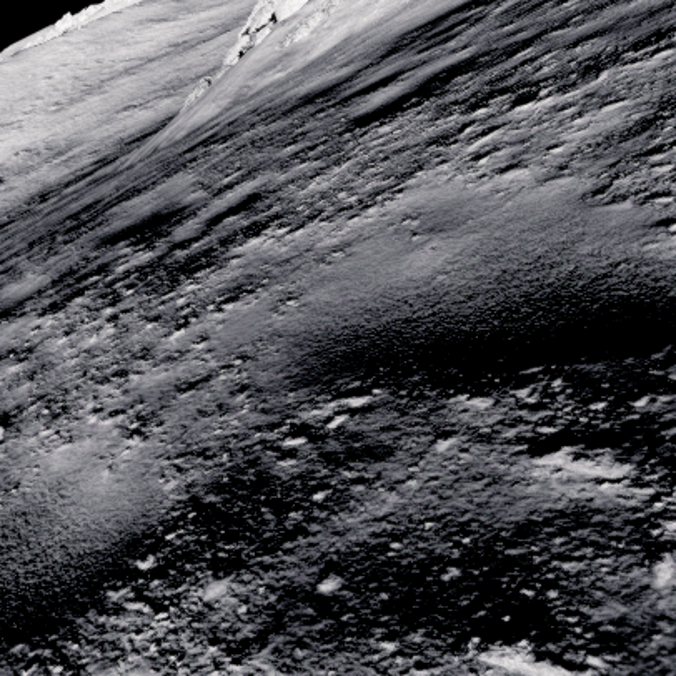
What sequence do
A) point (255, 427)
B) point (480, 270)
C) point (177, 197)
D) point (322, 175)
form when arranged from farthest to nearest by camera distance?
point (177, 197) → point (322, 175) → point (480, 270) → point (255, 427)

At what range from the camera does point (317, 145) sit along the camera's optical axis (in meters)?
4.24

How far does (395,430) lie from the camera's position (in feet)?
4.58

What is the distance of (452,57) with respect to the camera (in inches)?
181

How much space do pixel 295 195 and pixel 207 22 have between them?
66.6 m

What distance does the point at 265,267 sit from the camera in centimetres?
276

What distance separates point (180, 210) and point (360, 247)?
2703mm

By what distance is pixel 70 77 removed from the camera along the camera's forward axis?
58.3m

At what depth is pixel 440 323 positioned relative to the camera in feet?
5.64

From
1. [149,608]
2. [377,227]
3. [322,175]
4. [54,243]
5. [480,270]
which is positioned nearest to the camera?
[149,608]

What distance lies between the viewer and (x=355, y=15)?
885cm

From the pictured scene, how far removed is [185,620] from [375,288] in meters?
1.35

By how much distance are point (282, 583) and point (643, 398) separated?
0.85 m

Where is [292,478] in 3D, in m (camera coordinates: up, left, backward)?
(-0.38, 0.13, -1.39)

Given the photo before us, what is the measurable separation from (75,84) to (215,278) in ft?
214

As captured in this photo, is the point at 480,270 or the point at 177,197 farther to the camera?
the point at 177,197

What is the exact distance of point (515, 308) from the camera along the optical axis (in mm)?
1633

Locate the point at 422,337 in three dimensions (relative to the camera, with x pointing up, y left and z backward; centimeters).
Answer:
(0, -25, -170)

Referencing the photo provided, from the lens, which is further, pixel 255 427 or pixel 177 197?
pixel 177 197

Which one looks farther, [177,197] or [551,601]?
[177,197]

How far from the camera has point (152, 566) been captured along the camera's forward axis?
1.30 m

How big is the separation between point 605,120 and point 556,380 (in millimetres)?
1572

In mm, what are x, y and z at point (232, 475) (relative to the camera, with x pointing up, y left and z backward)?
(-401, 311, -1492)
